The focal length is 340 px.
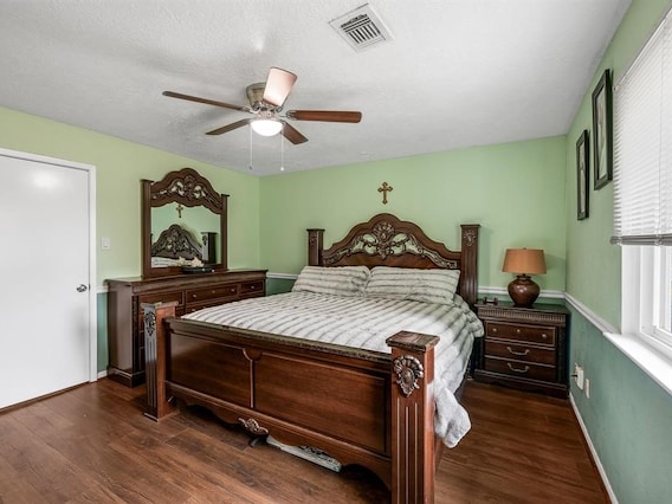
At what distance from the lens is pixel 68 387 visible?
2956 millimetres

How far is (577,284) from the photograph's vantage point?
2738 mm

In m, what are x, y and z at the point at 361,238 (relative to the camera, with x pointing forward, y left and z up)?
(4.24, -0.31, 0.17)

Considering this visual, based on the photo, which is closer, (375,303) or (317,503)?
(317,503)

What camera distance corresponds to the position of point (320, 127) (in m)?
3.06

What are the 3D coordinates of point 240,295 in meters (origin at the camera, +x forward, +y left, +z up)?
(4.19, 1.20, -0.54)

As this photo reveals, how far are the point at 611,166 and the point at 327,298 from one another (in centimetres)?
246

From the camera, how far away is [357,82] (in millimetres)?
2221

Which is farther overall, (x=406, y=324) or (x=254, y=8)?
(x=406, y=324)

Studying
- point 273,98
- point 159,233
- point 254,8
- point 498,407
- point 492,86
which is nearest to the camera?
point 254,8

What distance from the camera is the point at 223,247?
4.50m

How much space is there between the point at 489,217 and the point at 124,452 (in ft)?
12.2

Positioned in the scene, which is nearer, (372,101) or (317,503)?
(317,503)

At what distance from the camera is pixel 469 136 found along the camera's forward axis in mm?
3345

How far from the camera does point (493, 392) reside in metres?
3.07

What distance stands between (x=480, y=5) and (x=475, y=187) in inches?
92.4

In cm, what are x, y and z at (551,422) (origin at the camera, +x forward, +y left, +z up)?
(253, -156, -124)

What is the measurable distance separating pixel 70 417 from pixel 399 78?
340 cm

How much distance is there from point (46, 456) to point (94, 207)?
2.09 m

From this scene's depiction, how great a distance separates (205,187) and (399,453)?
12.1ft

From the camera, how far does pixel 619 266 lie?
1.73 metres

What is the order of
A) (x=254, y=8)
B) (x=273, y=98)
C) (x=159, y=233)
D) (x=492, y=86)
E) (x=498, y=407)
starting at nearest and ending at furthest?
1. (x=254, y=8)
2. (x=273, y=98)
3. (x=492, y=86)
4. (x=498, y=407)
5. (x=159, y=233)

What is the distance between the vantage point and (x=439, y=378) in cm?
179
